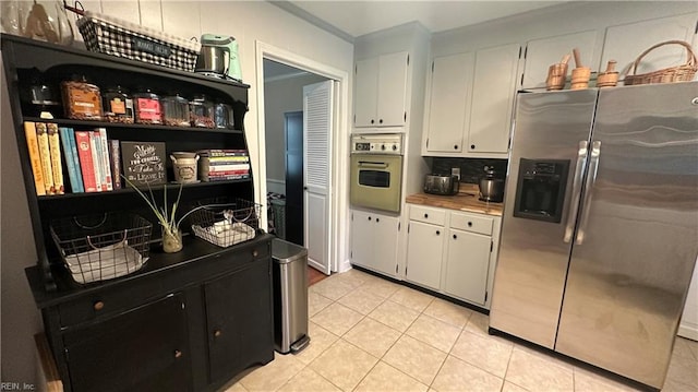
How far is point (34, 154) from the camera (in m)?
1.023
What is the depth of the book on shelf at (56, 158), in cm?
107.5
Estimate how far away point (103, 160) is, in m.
1.212
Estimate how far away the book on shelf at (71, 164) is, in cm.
112.7
